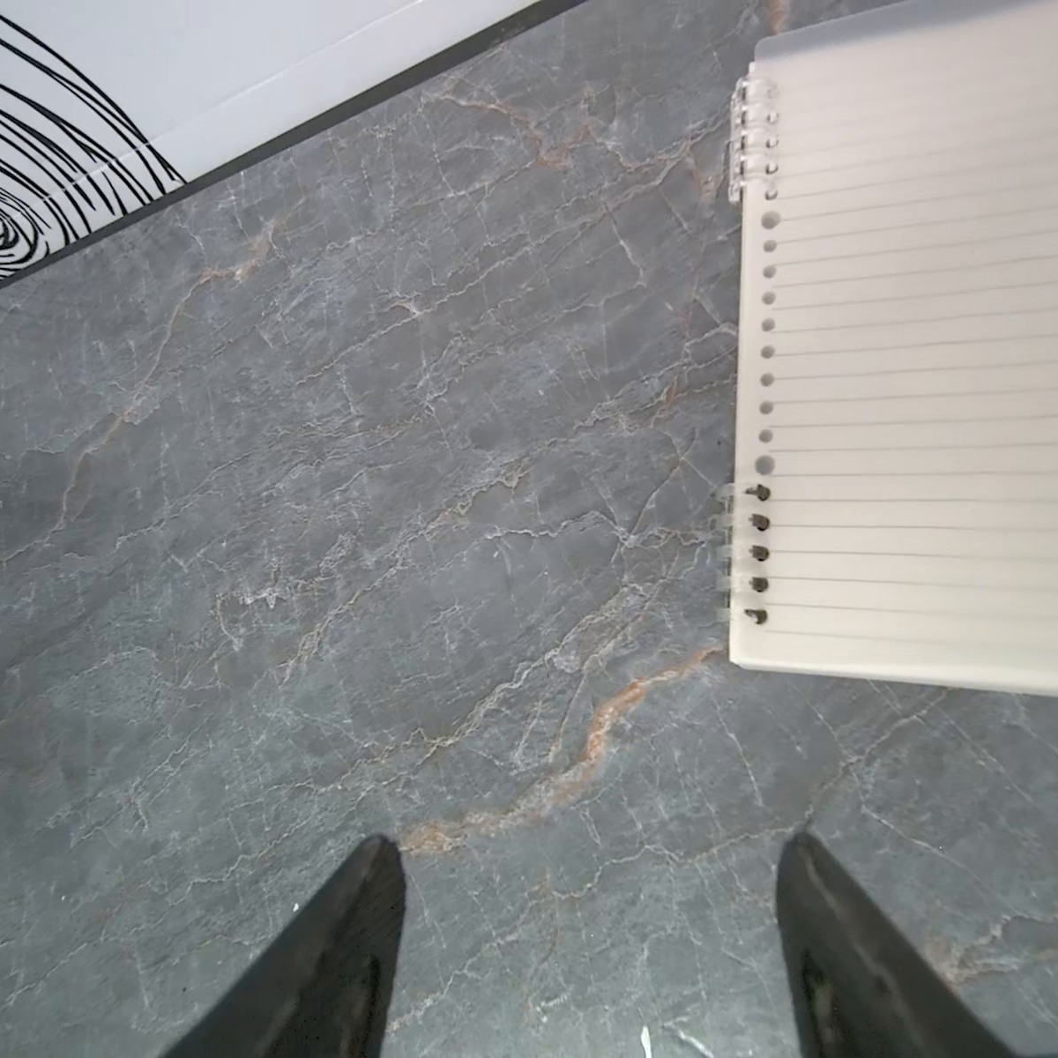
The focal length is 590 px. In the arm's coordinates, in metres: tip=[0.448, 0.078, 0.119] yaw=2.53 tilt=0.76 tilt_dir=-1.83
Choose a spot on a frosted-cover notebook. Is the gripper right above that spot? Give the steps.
Frosted-cover notebook: pixel (1026, 367)
Spot straight below the gripper: (694, 772)
Gap right in the picture ≈ 0.107 m
Gap up in the picture ≈ 0.116 m
Picture right, in the arm's axes = (cos(yaw), sin(yaw)) = (cos(2.53), sin(2.53)) = (-0.819, 0.574)
Picture up, in the arm's axes = (-sin(yaw), cos(yaw)) = (-0.574, -0.819)
Move = gap right × picture right + gap up × picture up = 0.107 × (-0.819, 0.574) + 0.116 × (-0.574, -0.819) = (-0.154, -0.034) m
New position = tip + move = (0.448, 0.078) + (-0.154, -0.034) = (0.294, 0.044) m
Distance to move = √((-0.154)² + (-0.034)²) = 0.158 m
Lined up (within 0.02 m)? 0.158 ≥ 0.02, so no
